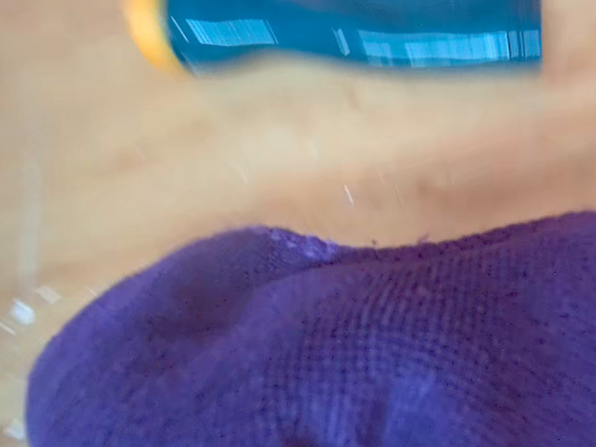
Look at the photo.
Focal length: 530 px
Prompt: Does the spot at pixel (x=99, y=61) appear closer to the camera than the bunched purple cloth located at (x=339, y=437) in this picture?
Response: No

